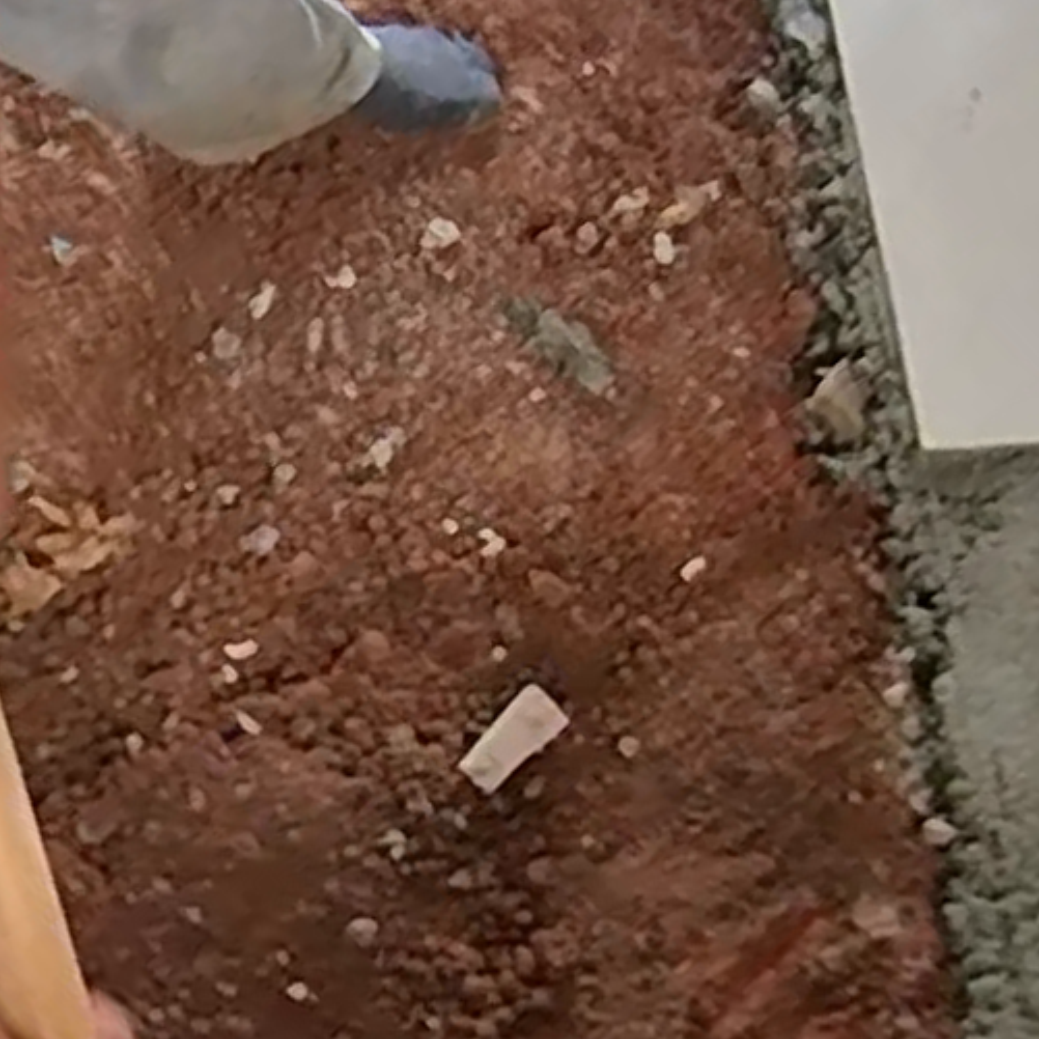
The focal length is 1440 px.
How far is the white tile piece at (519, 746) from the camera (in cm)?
92.1
